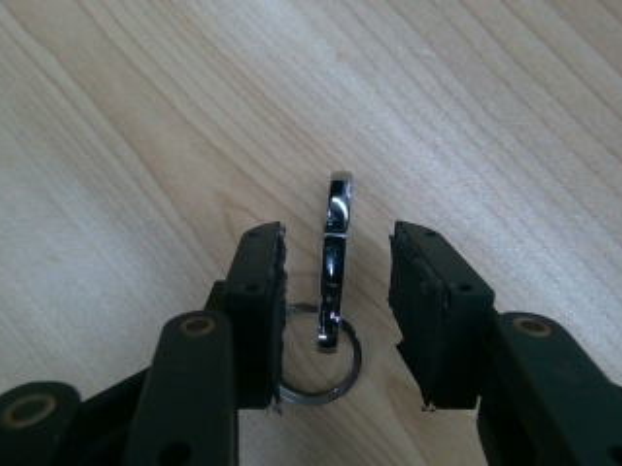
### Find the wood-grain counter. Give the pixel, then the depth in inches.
[521, 117], 4.9 inches

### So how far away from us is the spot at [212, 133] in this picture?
5.1 inches

